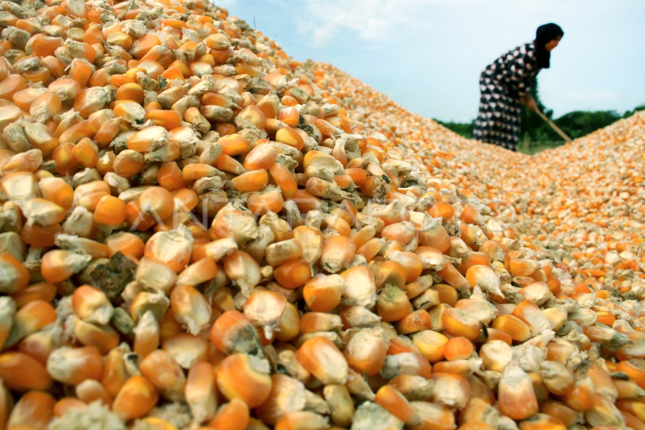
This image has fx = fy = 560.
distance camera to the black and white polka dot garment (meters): 4.76
